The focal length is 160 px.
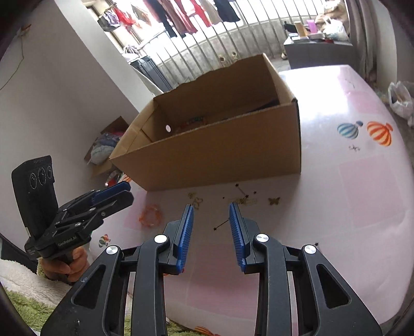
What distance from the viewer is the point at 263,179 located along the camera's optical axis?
239mm

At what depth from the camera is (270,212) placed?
20.7cm

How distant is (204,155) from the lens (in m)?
0.208

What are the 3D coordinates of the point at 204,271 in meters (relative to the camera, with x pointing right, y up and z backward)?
(-0.010, -0.145, -0.193)

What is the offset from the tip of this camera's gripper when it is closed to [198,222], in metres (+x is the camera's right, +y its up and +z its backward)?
(-0.023, -0.049, -0.121)

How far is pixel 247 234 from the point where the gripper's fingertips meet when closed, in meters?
0.048

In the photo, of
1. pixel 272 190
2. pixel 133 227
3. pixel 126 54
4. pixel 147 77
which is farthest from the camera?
pixel 126 54

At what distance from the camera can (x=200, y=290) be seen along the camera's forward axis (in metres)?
0.176

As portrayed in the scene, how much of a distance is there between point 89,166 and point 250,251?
5.129 ft

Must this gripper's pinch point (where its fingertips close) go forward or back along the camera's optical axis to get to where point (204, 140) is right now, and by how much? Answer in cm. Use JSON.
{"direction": "forward", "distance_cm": 5.3}

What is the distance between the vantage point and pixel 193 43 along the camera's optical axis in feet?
5.462

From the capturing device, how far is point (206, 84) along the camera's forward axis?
0.332 m

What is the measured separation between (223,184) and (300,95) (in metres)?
0.289

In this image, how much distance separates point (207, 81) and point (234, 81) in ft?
0.209

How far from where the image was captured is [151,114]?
370mm

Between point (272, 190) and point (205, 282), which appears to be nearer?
point (205, 282)

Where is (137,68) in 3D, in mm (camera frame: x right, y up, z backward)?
(-705, 967, -1160)

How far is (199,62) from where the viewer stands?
75.09 inches

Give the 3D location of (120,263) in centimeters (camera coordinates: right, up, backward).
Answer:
(-4.7, -4.8, -6.1)

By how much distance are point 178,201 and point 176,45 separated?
2322 mm

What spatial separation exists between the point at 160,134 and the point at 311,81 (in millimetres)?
447

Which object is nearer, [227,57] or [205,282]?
[205,282]

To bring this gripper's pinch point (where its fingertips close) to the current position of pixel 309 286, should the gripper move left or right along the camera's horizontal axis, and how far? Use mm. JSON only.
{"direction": "right", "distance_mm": 41}

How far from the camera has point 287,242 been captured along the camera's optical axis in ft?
0.558

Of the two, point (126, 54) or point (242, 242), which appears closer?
point (242, 242)

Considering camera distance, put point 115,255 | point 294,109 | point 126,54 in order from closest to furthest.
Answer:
1. point 115,255
2. point 294,109
3. point 126,54

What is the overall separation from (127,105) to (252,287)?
4.177 ft
